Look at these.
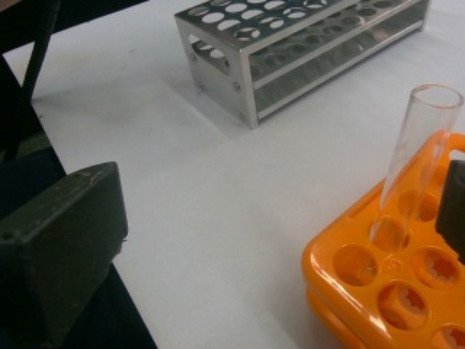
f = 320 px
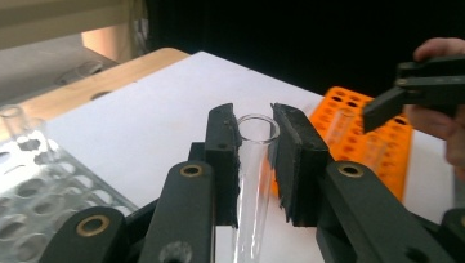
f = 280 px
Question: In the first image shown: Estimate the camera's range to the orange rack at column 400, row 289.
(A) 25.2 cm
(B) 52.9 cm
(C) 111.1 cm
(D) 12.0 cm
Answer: (D)

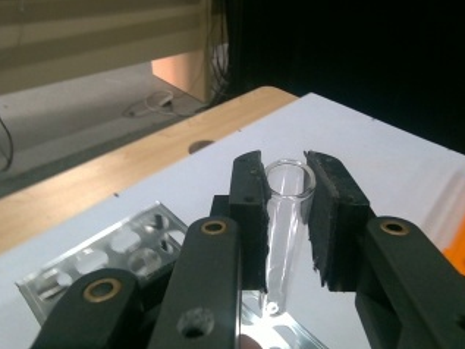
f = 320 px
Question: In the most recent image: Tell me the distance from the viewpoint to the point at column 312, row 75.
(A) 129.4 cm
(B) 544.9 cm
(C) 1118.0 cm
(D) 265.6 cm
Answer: (A)

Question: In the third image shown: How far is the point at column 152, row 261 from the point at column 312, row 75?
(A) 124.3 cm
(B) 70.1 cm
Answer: (A)

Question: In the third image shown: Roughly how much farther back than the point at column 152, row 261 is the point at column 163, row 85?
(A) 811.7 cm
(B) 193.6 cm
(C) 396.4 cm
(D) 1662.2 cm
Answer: (B)

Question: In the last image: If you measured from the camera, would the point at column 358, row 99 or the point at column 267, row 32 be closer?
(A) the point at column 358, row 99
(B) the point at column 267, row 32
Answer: (A)

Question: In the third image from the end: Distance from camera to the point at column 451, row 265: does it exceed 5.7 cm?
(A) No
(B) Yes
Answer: (B)

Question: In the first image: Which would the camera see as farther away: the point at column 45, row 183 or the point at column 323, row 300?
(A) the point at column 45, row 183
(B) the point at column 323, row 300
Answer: (A)

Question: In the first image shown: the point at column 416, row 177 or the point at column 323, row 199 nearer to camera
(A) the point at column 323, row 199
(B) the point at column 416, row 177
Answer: (B)

